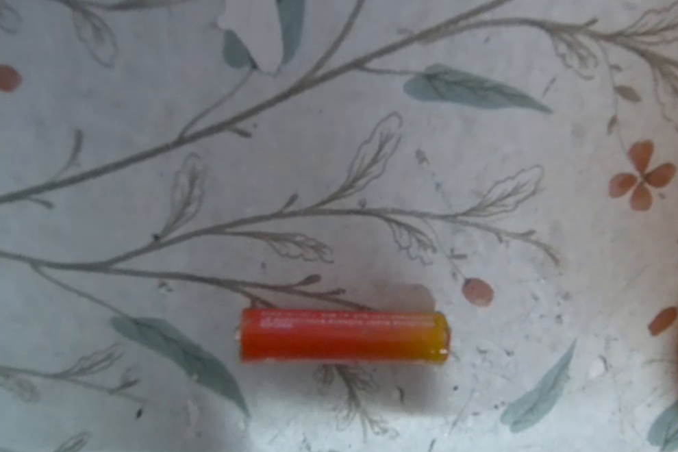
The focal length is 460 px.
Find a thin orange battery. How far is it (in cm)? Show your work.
Position in the image: (297, 335)
Opposite edges: (237, 335), (450, 337)
Size in pixels = √((450 − 237)² + (337 − 335)²) = 213 px
Physical size ≈ 4.4 cm
Depth = focal length × physical size / size in pixels = 460 × 4.4 / 213 = 9.5 cm
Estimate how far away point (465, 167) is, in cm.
9.3
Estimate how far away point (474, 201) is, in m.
0.096
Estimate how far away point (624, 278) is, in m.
0.106
